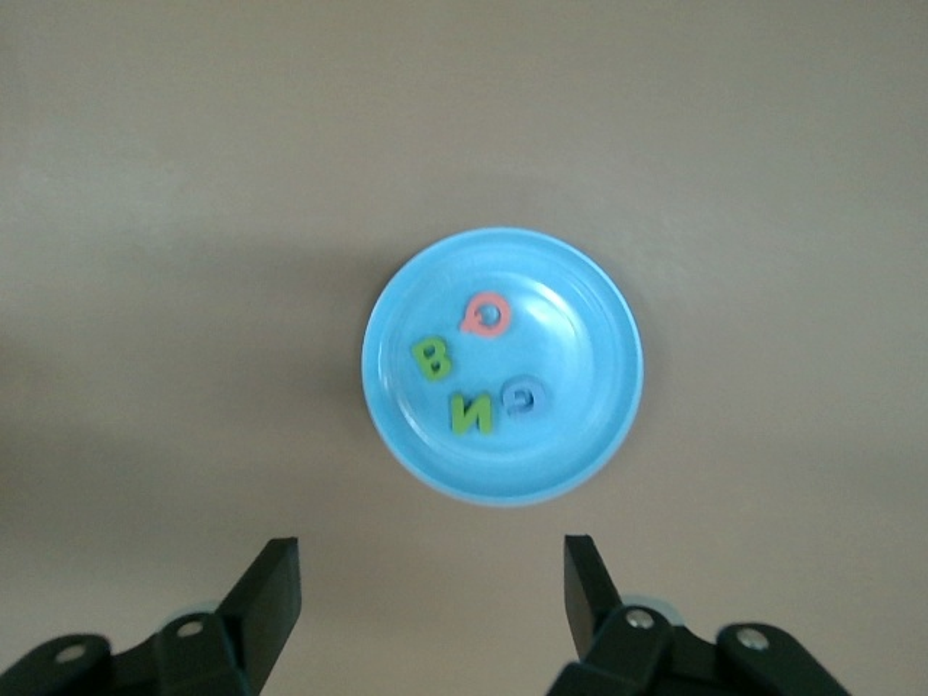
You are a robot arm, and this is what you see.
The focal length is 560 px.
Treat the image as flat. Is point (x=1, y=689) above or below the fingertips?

below

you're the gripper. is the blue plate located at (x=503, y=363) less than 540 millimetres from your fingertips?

yes

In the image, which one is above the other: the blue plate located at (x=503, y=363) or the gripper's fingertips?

the blue plate located at (x=503, y=363)

